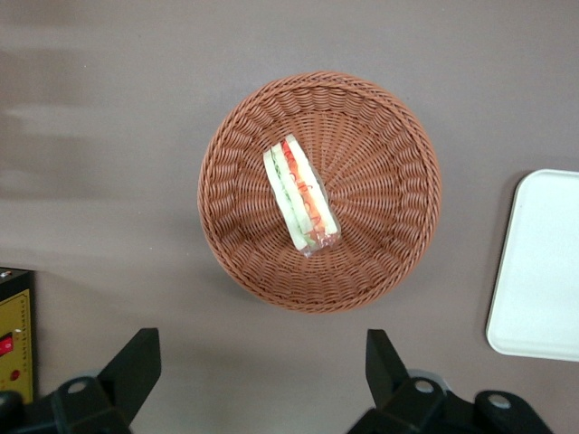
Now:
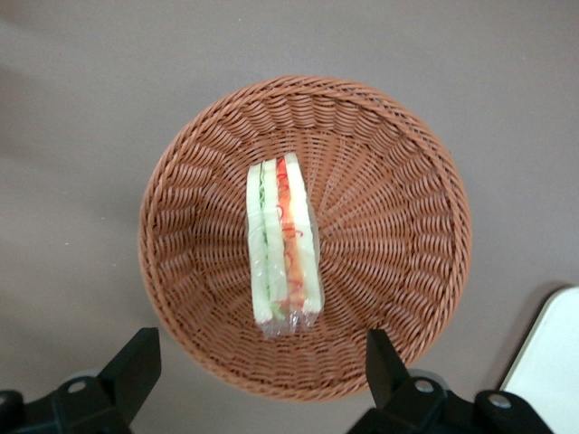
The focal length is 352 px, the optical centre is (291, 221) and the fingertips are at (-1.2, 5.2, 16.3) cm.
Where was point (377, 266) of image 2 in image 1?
[376, 198]
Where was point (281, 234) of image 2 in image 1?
[298, 191]
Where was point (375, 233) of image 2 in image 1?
[368, 175]
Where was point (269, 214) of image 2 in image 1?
[286, 181]
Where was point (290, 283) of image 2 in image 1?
[312, 219]
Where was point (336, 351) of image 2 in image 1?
[365, 269]
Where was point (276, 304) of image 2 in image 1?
[307, 235]
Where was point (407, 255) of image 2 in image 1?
[397, 184]
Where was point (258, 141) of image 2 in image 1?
[263, 134]
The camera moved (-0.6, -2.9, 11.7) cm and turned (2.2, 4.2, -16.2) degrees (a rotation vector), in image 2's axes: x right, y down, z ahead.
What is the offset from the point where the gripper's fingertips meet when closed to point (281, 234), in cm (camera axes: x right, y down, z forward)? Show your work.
Match in image 1: (298, 191)
Lens distortion: small
Corrected for the turn = (298, 191) rotated by (-2.2, -4.2, 16.2) degrees = (279, 204)
Shift in y = 204 - 234 = -30 px
Pixels from centre = 204 - 221 = -17 px
Depth = (focal length * move down - pixels from centre * move ahead) / shift = (352 * (-2.9) - (-17) * 11.7) / (-30) = (-1020.8 - (-198.9)) / (-30) = -821.9 / (-30) = 27.4 cm
Right of the camera = (x - centre x) * depth / focal length = (281 - 291) * 27.4 / 352 = -0.8 cm
Down from the camera = (y - centre y) * depth / focal length = (234 - 221) * 27.4 / 352 = 1.0 cm
From the fingertips = (right, down, depth) - fingertips = (-0.8, 1.0, 27.4) - (-1.2, 5.2, 16.3) = (0.4, -4.2, 11.1) cm
Between the fingers? no
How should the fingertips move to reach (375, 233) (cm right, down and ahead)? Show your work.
Match in image 1: (368, 175)
Lens distortion: small
Corrected for the turn = (368, 175) rotated by (-2.2, -4.2, 16.2) degrees = (349, 208)
Shift in x = 349 - 375 = -26 px
Pixels from centre = 349 - 291 = 58 px
Depth = (focal length * move right - pixels from centre * move ahead) / shift = (352 * (-0.6) - 58 * 11.7) / (-26) = (-211.2 - 678.6) / (-26) = -889.8 / (-26) = 34.2 cm
Right of the camera = (x - centre x) * depth / focal length = (375 - 291) * 34.2 / 352 = 8.2 cm
Down from the camera = (y - centre y) * depth / focal length = (233 - 221) * 34.2 / 352 = 1.2 cm
From the fingertips = (right, down, depth) - fingertips = (8.2, 1.2, 34.2) - (-1.2, 5.2, 16.3) = (9.4, -4.0, 17.9) cm
Between the fingers? no
